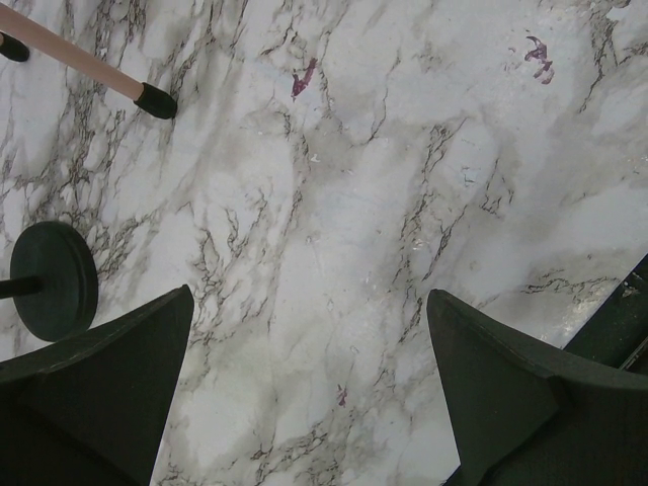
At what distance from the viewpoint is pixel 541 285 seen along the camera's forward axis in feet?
0.657

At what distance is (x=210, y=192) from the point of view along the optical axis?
0.290m

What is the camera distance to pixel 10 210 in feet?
1.344

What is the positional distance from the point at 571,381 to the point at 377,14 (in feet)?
0.742

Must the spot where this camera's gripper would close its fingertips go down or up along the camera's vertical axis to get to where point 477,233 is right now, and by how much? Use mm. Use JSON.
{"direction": "up", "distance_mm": 27}

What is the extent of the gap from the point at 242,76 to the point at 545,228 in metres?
0.212

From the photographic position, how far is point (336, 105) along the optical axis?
24.2 centimetres

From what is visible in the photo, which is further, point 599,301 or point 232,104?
point 232,104

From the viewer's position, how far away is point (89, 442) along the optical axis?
0.084m

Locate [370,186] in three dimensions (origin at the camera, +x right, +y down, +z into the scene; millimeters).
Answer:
(25, -36, 237)

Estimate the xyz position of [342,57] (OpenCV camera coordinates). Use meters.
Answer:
(0.009, -0.115, 0.238)

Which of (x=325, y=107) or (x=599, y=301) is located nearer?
(x=599, y=301)

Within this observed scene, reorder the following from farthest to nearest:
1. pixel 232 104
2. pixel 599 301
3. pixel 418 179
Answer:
pixel 232 104
pixel 418 179
pixel 599 301

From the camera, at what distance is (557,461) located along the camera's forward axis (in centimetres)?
6.9

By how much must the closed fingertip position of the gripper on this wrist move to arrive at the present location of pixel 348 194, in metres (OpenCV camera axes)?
(0.020, -0.051, 0.093)

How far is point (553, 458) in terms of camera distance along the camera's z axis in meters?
0.069

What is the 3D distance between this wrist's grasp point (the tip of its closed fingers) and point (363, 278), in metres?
0.098

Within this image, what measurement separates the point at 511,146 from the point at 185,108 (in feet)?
0.745

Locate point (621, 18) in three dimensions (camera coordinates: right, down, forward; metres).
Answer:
(0.134, -0.104, 0.179)

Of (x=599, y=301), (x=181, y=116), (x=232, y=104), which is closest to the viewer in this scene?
(x=599, y=301)

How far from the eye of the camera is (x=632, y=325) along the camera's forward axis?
0.606 ft

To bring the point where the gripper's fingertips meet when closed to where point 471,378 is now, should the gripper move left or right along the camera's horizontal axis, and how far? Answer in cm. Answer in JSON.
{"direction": "right", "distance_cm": 4.5}

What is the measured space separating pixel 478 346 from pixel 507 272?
12.0 cm

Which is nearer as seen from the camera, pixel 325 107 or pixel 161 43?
pixel 325 107

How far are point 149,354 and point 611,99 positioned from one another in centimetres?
21.9

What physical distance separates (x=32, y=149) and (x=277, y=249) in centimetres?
29.8

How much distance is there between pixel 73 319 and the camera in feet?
1.150
